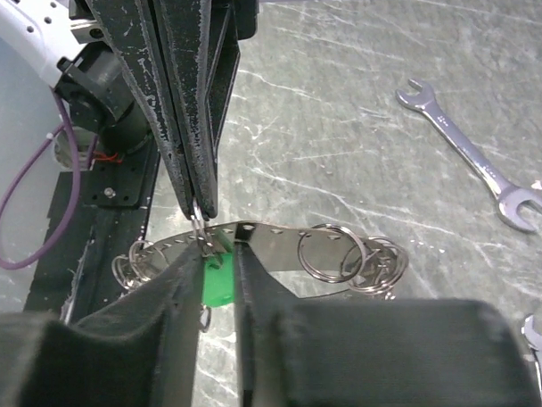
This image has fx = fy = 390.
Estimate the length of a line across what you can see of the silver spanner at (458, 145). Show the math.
Real size ≈ 18.1 cm
Edge pixels: (409, 95), (519, 206)
Size in the image = √((519 − 409)² + (206 − 95)²) = 156 px
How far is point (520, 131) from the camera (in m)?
0.452
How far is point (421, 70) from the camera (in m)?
0.510
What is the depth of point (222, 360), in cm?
37.8
